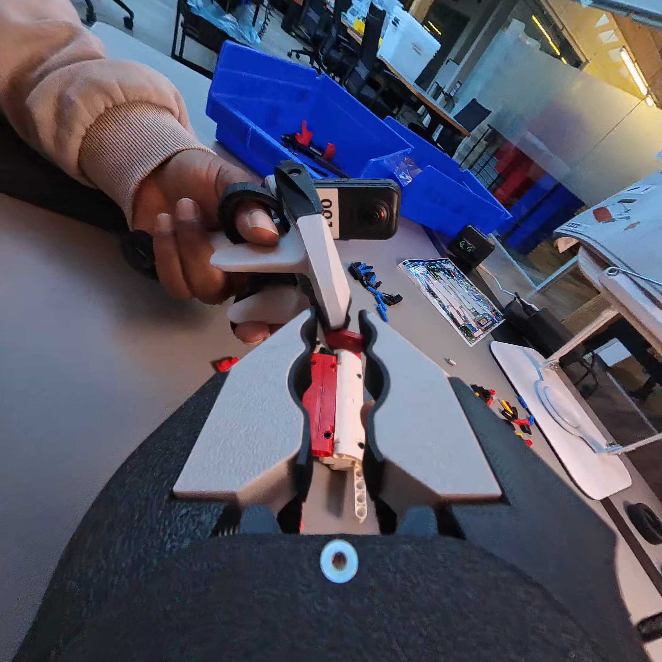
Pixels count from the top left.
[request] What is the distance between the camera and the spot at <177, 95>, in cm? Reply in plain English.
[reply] Looks like 24.5 cm.
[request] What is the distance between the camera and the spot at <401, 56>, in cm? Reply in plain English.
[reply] Looks like 371.6 cm.
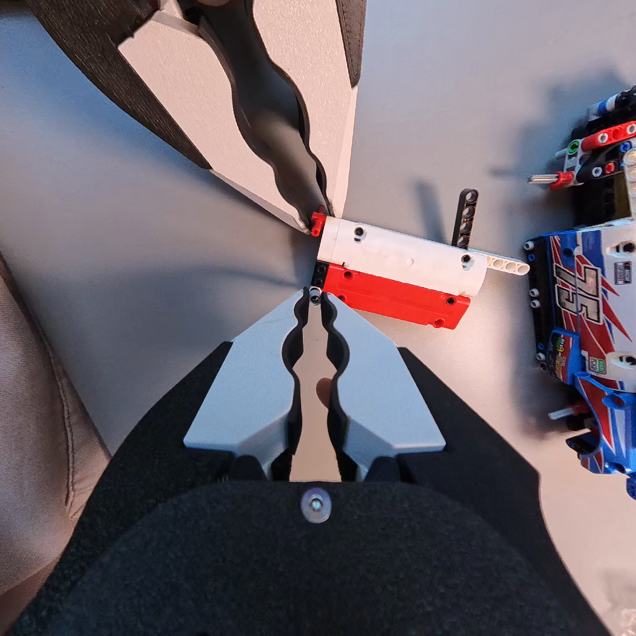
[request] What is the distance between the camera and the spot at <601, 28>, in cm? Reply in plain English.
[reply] Looks like 15.2 cm.
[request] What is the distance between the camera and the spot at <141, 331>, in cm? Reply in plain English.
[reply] Looks like 16.8 cm.
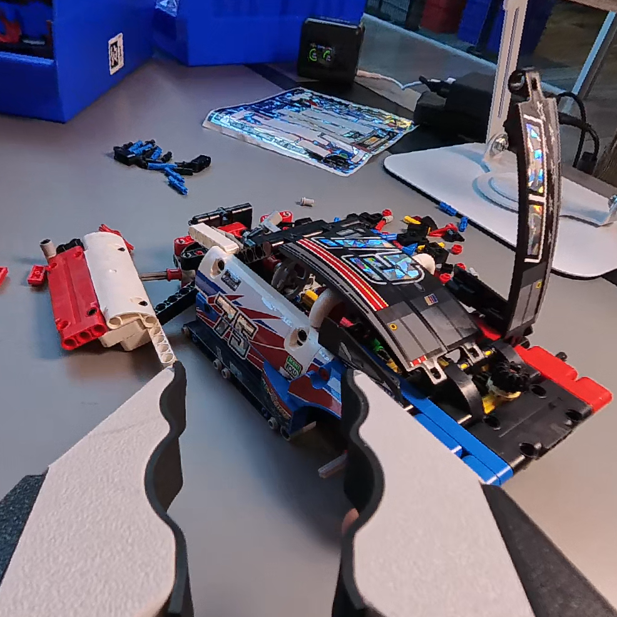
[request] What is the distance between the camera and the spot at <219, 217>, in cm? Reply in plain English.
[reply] Looks like 32.6 cm.
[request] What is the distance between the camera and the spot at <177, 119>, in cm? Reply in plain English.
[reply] Looks like 55.1 cm.
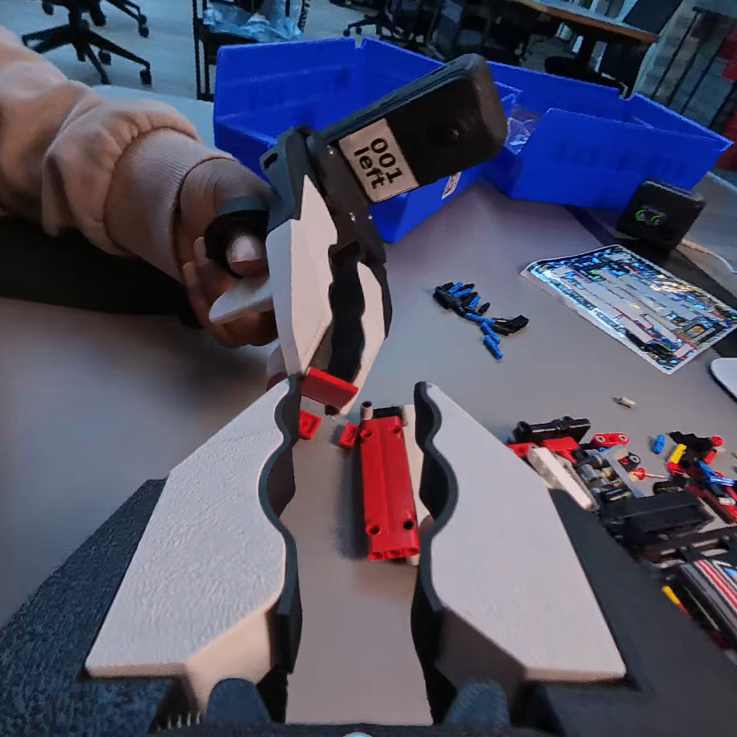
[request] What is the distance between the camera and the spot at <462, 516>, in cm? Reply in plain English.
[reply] Looks like 8.4 cm.
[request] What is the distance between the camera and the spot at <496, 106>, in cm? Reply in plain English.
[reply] Looks like 24.6 cm.
